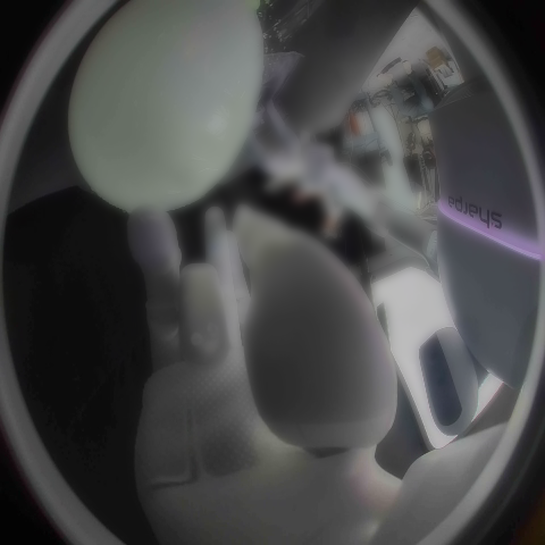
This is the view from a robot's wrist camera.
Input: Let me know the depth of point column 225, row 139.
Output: ~0.085 meters
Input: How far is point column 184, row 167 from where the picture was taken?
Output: ~0.078 meters
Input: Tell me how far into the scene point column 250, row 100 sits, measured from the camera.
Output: ~0.081 meters
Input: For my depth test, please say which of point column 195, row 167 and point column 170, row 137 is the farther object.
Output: Point column 195, row 167
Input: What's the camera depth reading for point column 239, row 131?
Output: ~0.091 meters
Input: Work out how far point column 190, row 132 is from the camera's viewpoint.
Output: ~0.064 meters
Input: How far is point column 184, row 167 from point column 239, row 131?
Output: ~0.044 meters
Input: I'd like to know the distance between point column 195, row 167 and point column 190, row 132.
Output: ~0.021 meters
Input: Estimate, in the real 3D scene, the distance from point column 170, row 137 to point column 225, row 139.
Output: ~0.037 meters
